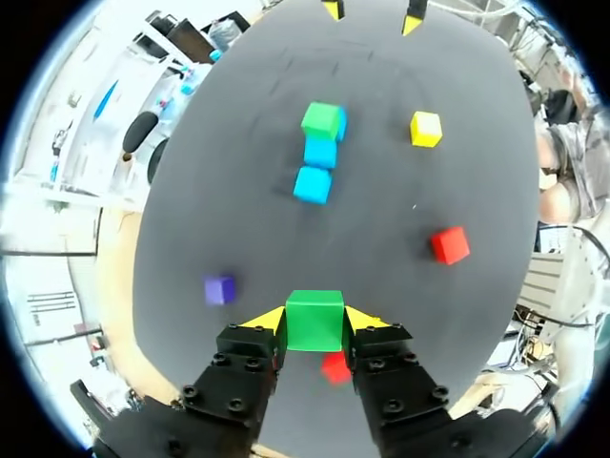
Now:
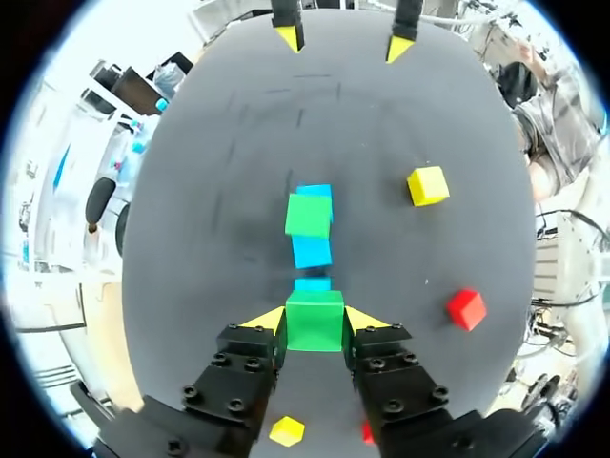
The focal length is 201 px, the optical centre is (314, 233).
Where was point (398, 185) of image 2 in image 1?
[402, 127]
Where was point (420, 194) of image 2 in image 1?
[416, 131]
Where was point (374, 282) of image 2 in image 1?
[367, 194]
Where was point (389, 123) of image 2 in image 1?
[404, 84]
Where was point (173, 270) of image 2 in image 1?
[205, 169]
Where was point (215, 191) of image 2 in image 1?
[256, 113]
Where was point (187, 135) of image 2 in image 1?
[239, 74]
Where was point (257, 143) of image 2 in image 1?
[296, 84]
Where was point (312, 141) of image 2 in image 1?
[339, 87]
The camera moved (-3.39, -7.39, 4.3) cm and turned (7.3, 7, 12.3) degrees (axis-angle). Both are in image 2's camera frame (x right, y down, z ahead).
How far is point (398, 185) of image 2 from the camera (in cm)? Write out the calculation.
Same point in image 1: (402, 127)
Lens distortion: too large to triangulate
Depth by eye ≈ 19.8 cm
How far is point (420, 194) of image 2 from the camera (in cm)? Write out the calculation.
Same point in image 1: (416, 131)
Lens distortion: too large to triangulate
Depth by eye ≈ 17.1 cm
